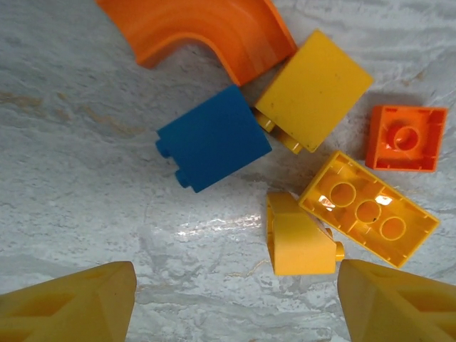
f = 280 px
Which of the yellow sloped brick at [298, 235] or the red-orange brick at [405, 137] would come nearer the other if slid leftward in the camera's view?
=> the red-orange brick
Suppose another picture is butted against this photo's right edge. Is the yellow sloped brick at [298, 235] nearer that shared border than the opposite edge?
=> yes
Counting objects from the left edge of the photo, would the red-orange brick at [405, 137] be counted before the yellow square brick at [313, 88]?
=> no
